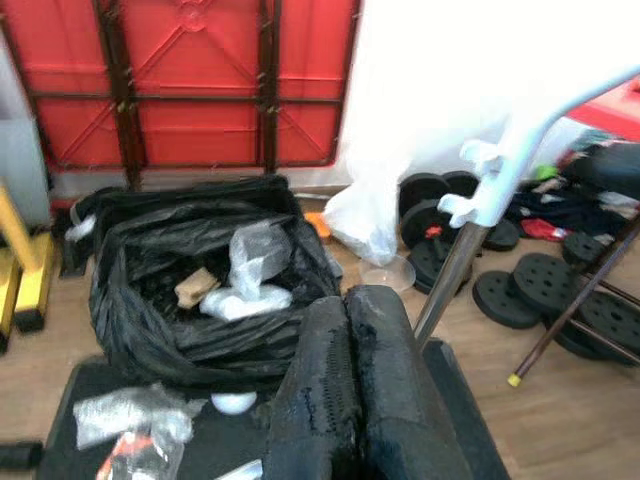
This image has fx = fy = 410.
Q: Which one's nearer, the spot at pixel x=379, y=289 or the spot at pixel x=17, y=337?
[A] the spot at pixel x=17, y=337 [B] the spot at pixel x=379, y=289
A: B
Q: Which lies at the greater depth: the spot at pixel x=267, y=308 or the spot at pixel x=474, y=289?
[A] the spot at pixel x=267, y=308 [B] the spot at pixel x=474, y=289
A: B
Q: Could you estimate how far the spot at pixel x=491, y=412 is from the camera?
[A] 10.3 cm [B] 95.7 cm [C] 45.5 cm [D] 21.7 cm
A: B
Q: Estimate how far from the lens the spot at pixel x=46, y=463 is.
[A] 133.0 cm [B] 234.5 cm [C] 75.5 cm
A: C
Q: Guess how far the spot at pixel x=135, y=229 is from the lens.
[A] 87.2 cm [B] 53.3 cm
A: A
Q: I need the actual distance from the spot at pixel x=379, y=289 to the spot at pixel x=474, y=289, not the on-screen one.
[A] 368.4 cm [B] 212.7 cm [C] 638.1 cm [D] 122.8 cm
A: D
